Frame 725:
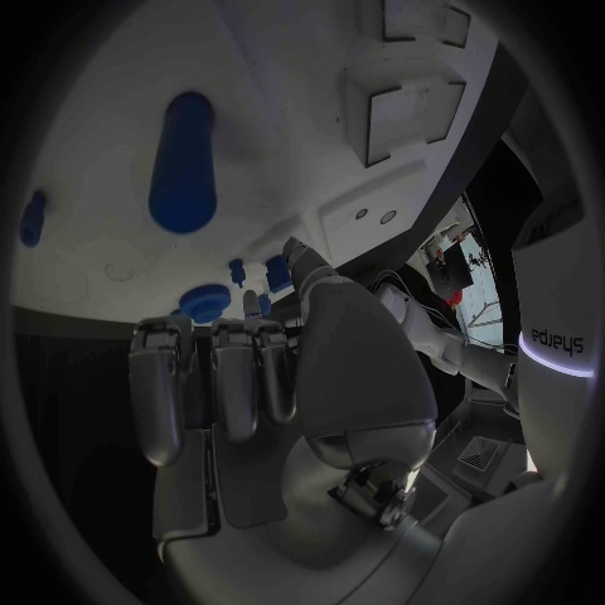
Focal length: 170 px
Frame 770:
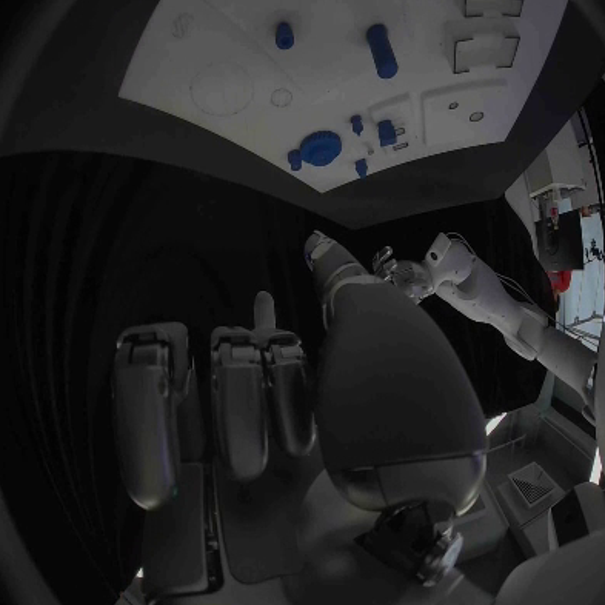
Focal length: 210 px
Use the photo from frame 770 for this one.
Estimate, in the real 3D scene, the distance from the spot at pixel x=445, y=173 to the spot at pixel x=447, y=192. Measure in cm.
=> 13.8
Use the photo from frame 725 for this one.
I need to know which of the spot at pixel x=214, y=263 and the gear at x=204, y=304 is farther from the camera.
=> gear at x=204, y=304
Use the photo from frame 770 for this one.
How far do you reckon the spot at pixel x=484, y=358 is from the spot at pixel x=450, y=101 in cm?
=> 135.1
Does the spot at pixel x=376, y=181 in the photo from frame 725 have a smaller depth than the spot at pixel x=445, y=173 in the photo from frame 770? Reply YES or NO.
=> YES
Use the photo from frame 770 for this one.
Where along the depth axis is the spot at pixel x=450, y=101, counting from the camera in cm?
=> 16.6
